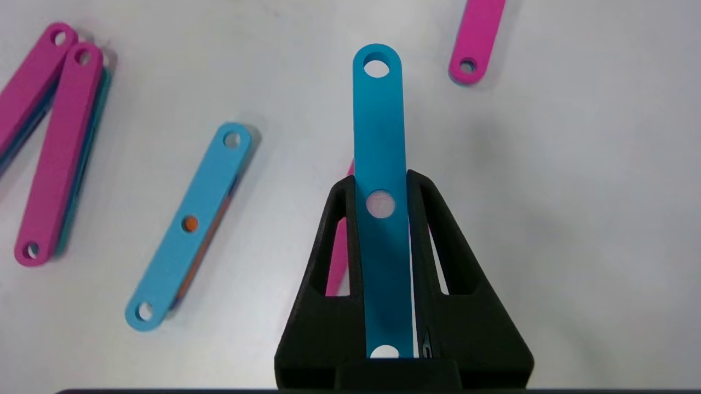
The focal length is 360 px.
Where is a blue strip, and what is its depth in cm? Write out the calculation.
Position in the image: (379, 136)
Opposite edges: (373, 44), (389, 345)
Size in the image = sqrt((389 - 373)^2 + (345 - 44)^2) = 301 px
Real size: about 11.0 cm
Depth = focal length * real size / size in the image = 360 * 11.0 / 301 = 13.2 cm
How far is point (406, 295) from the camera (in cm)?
12.3
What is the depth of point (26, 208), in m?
0.194
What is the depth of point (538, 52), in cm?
20.2
